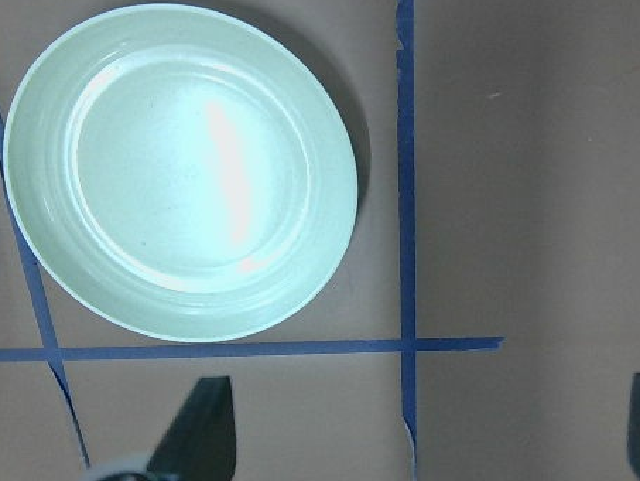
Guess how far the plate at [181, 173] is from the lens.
0.394 meters

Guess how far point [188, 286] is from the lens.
0.420 meters

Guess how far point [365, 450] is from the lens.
0.471 meters

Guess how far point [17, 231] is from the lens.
0.426 meters

